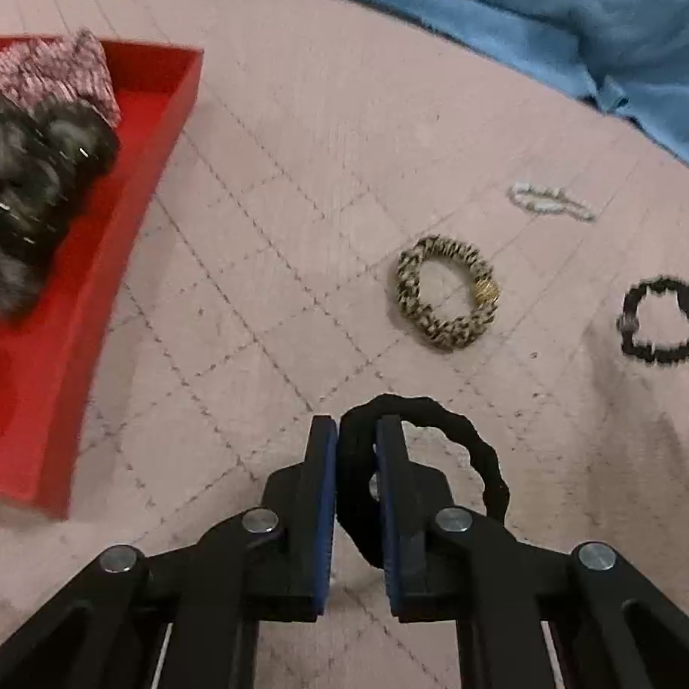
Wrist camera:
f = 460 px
> If the leopard scrunchie @ (455,333) were slid straight up to the top edge of the photo, would it still be in the right half?
yes
> Would the part of the red tray @ (7,391) be in the half of this photo touching the neighbouring image if the neighbour went on the left?
yes
